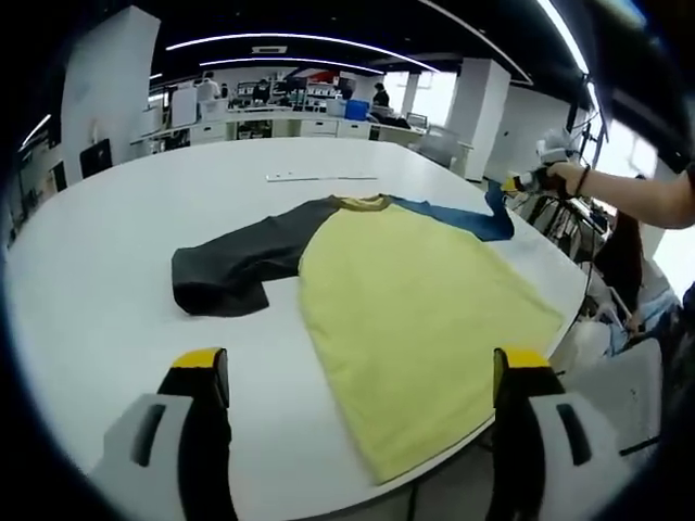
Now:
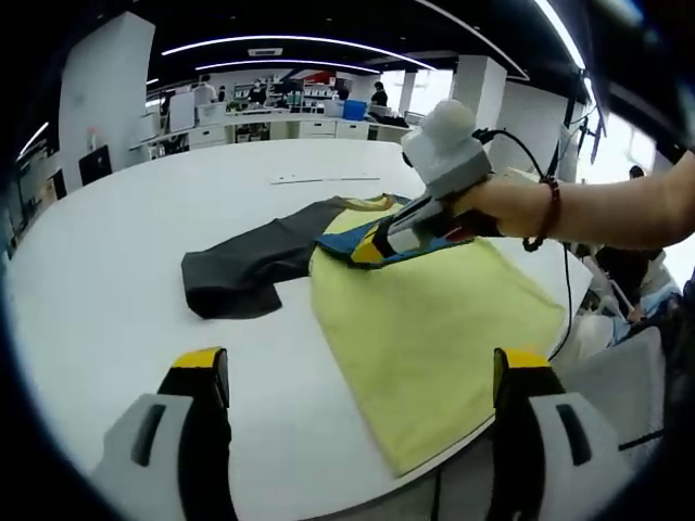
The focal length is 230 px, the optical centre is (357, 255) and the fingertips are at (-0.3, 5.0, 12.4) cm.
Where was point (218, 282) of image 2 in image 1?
[206, 279]
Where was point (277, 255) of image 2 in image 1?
[267, 253]
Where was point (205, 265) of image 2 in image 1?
[195, 261]
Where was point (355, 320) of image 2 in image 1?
[344, 322]
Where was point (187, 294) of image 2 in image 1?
[175, 290]
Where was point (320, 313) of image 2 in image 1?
[308, 313]
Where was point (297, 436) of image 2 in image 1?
[278, 438]
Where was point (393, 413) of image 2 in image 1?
[378, 418]
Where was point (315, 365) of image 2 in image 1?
[299, 366]
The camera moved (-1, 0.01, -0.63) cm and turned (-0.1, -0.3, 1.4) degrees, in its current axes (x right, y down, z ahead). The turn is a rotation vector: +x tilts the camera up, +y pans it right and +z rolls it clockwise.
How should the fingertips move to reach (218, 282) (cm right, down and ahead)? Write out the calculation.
In image 1: (206, 279)
Lens distortion: too large to triangulate
Estimated depth ≈ 21.4 cm
Right of the camera ≈ -15.0 cm
Down from the camera ≈ 2.9 cm
From the fingertips = (right, down, depth) − fingertips = (-15.0, 2.9, 21.4) − (-0.3, 5.0, 12.4) = (-14.7, -2.1, 9.0) cm
Between the fingers? no
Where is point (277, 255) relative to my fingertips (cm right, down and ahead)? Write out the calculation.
In image 1: (267, 253)
Lens distortion: small
Corrected for the turn = (267, 253) rotated by (0.1, 0.3, -1.4) degrees = (268, 255)
Shift in x = 268 − 277 = -9 px, too small to triangulate
Estimated depth ≈ 28.2 cm
Right of the camera ≈ -10.3 cm
Down from the camera ≈ 0.0 cm
From the fingertips = (right, down, depth) − fingertips = (-10.3, 0.0, 28.2) − (-0.3, 5.0, 12.4) = (-10.0, -5.0, 15.8) cm
Between the fingers? no
